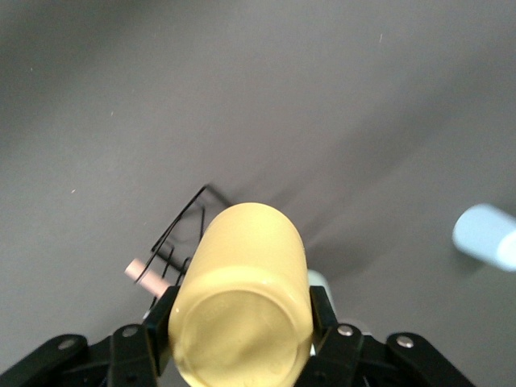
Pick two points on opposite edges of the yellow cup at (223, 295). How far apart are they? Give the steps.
True span ≈ 5.3 cm
Edge pixels: (177, 295), (309, 295)
Span in pixels = 309 - 177 = 132 px
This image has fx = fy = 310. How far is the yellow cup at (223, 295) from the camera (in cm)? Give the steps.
Depth = focal length * true span / span in pixels = 310 * 5.3 / 132 = 12.4 cm
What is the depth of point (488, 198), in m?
0.480
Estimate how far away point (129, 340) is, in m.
0.108
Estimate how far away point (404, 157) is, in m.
0.458
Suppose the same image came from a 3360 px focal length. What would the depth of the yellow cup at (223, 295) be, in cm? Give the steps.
Depth = focal length * true span / span in pixels = 3360 * 5.3 / 132 = 134.9 cm
